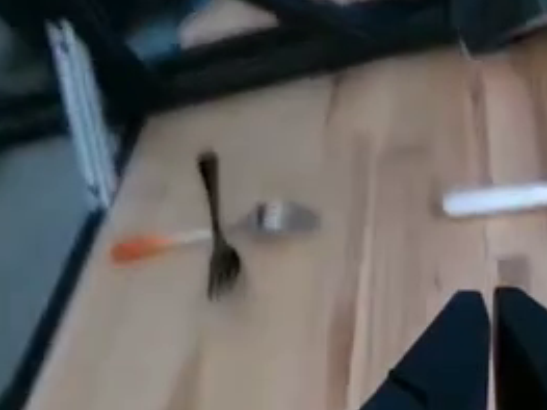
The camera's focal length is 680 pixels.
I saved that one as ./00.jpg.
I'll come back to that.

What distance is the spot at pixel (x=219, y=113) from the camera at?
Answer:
Approx. 617mm
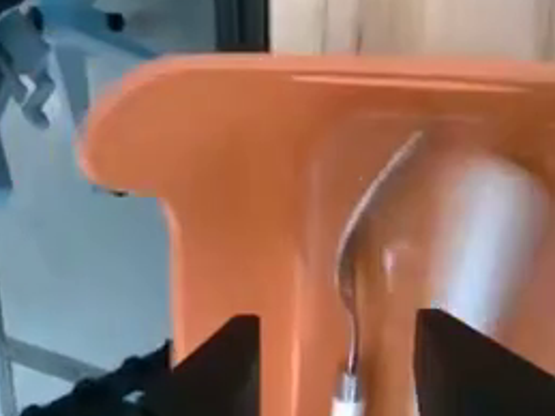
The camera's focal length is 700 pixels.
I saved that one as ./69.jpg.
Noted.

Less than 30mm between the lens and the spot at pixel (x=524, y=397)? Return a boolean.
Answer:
False
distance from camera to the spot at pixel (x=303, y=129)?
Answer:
Approx. 200mm
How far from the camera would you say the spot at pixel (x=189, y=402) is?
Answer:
Approx. 73mm
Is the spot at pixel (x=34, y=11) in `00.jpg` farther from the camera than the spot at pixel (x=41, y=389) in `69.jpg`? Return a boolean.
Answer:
False
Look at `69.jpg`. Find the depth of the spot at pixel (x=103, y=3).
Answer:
Approx. 1323mm
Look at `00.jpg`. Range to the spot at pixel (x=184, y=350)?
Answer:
Approx. 453mm
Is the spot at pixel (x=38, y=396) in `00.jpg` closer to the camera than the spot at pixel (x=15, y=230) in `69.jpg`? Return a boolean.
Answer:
True
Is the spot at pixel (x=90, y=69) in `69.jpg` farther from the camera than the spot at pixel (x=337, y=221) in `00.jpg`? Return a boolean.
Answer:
True
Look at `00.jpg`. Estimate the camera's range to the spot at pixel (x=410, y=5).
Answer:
Approx. 561mm
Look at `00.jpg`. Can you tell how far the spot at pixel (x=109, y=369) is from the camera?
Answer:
Approx. 472mm
